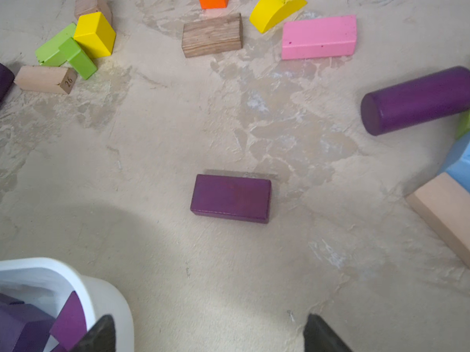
<question>Going by the photo, to move the purple cylinder @ [431, 97] to where the purple brick @ [231, 198] is, would you go right or left?</question>
<answer>Left.</answer>
<question>Is the purple brick @ [231, 198] more than 2.9 in wide? Answer yes or no.</question>
<answer>No.</answer>
<question>quick one: in the image, would the purple brick @ [231, 198] go down or up to get to the purple cylinder @ [431, 97]?</question>
<answer>Up.</answer>
